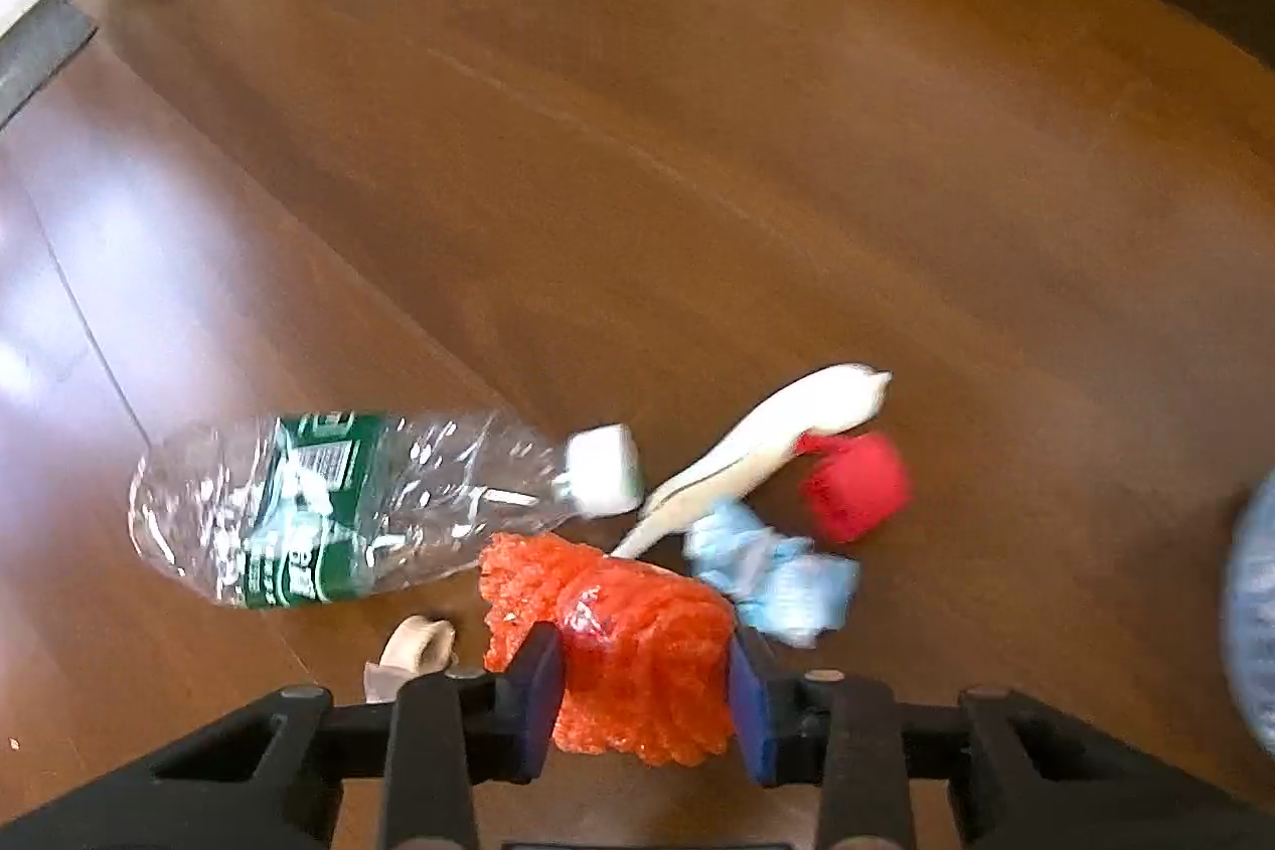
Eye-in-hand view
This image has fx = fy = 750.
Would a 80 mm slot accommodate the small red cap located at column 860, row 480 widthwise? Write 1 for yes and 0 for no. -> 1
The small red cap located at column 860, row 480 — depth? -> About 26.7 cm
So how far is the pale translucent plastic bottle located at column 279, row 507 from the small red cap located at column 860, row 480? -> About 23.4 cm
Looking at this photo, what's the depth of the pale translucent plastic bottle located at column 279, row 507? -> About 28.9 cm
